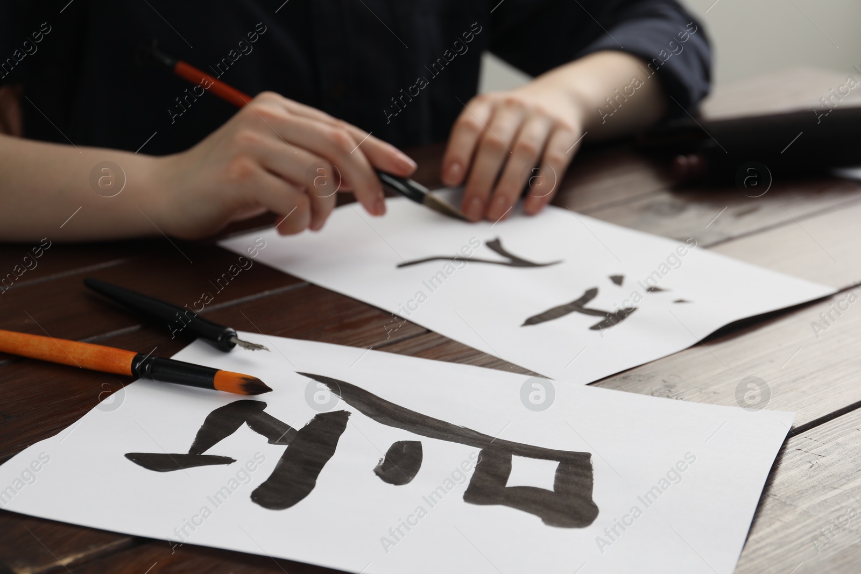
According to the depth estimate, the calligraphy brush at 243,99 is 0.604m from the camera.
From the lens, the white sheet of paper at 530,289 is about 0.501m away.
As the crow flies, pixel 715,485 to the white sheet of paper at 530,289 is 0.156m.
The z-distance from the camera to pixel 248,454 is 0.388m.
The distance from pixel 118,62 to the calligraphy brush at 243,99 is 0.140m.
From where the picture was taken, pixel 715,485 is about 0.372m away.
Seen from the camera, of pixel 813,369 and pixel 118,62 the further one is pixel 118,62.
